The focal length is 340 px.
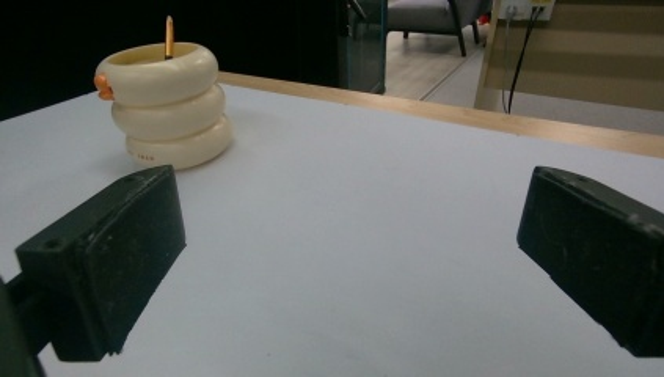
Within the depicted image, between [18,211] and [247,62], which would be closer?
[18,211]

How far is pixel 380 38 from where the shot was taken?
1942mm

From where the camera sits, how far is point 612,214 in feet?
0.218

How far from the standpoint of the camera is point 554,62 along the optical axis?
124.5 cm

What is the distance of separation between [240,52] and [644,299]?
166.7cm

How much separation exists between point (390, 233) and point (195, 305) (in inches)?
5.18

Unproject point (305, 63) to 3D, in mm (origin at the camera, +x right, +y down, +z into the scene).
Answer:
(-122, -571, 1558)

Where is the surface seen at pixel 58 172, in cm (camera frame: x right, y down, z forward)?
(-27.2, -1.6, 33.7)

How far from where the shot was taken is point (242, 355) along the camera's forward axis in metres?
0.172

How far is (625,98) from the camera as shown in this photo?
1181mm

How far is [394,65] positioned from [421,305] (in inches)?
119.99

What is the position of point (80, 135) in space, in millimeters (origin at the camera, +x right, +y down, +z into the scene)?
(-304, -64, 410)

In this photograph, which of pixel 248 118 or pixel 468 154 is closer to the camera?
pixel 468 154

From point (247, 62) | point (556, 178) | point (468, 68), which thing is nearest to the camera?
point (556, 178)

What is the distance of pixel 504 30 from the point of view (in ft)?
4.233

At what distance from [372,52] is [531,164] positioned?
1.768 m

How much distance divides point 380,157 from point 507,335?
0.619 feet

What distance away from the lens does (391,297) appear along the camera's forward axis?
194 mm

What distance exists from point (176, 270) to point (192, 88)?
0.156 meters

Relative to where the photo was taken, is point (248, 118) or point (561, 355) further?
point (248, 118)

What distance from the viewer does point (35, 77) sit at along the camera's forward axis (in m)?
0.942

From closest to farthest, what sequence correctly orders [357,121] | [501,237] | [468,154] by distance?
[501,237], [468,154], [357,121]

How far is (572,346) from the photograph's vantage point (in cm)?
16.3
